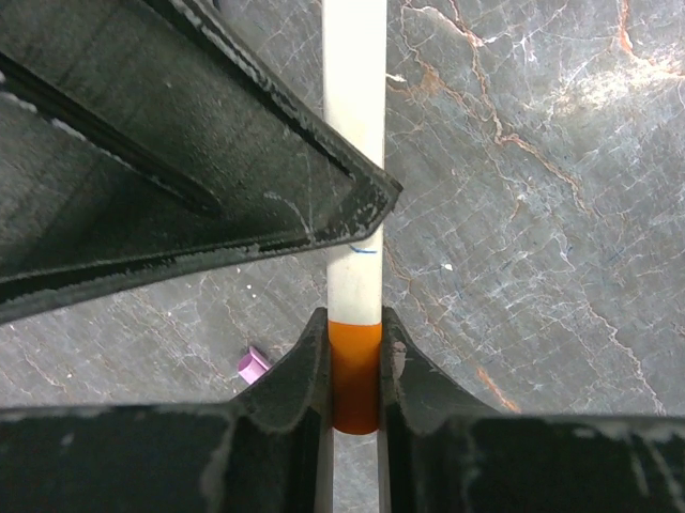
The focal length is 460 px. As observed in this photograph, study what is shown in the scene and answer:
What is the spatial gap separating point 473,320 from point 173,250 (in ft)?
0.777

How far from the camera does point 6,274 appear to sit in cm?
7.1

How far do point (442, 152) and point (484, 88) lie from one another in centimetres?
3.7

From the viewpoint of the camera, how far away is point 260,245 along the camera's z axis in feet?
0.291

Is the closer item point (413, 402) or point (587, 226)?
point (413, 402)

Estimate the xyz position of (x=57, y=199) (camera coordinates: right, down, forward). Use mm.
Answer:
(-43, -9, 71)

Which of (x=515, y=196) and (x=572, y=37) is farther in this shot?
(x=515, y=196)

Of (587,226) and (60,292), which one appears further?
(587,226)

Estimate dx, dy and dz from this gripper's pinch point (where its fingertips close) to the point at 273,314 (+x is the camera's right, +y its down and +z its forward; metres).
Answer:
(-0.052, 0.021, 0.171)

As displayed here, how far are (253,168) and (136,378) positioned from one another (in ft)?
1.165

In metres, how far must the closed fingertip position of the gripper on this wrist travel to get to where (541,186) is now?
0.146

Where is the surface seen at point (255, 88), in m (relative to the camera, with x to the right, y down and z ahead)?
(-0.014, -0.028, 0.077)

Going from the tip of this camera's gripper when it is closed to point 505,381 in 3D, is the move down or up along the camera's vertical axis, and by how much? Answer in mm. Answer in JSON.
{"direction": "down", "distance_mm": 64}

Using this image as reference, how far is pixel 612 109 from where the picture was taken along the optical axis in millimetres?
215

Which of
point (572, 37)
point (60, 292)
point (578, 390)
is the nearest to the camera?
point (60, 292)

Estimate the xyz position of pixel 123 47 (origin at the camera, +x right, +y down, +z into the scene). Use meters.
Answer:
(-0.032, -0.030, 0.068)

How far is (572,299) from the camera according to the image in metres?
0.266

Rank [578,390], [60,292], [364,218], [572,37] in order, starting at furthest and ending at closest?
[578,390] > [572,37] > [364,218] > [60,292]

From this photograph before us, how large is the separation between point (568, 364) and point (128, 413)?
303 millimetres

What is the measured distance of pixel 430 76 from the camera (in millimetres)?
226

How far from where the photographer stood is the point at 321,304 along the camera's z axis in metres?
0.306

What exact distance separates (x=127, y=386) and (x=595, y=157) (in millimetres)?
380

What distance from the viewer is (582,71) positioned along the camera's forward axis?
0.690 feet

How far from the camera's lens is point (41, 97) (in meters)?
0.066

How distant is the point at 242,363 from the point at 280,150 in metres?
0.270

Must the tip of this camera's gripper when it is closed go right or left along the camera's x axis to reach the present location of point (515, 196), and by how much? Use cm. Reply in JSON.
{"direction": "right", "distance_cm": 8.8}

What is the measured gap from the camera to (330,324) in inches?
4.63
